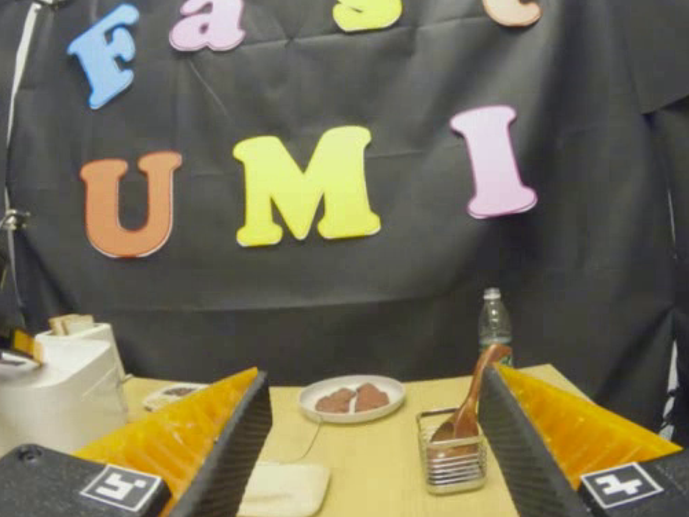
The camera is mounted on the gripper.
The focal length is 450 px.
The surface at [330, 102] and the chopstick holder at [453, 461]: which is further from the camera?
surface at [330, 102]
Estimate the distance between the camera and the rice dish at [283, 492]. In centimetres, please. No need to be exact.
50
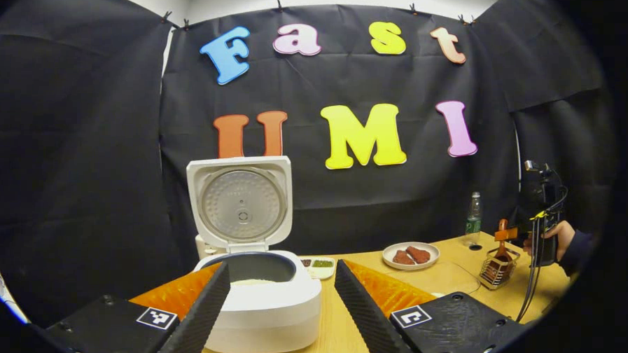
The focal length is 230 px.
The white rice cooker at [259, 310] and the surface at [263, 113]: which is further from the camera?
surface at [263, 113]
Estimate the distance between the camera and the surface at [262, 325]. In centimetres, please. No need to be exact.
22
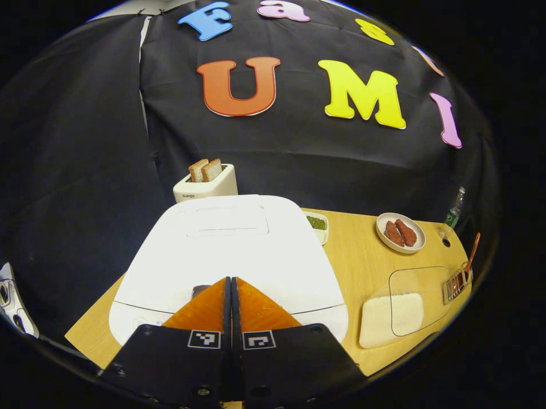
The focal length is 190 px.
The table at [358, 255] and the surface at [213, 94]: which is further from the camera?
surface at [213, 94]
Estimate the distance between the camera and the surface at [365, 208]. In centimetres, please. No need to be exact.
69
